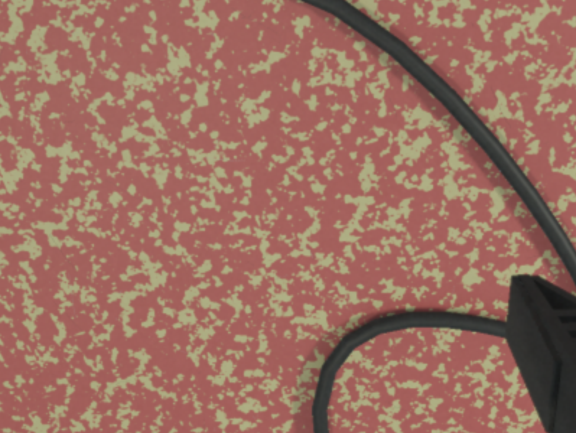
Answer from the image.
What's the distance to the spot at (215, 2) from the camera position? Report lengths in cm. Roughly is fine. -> That's 26 cm.
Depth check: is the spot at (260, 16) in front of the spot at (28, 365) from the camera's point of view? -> Yes
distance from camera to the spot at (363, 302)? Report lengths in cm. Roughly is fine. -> It's 31 cm away.
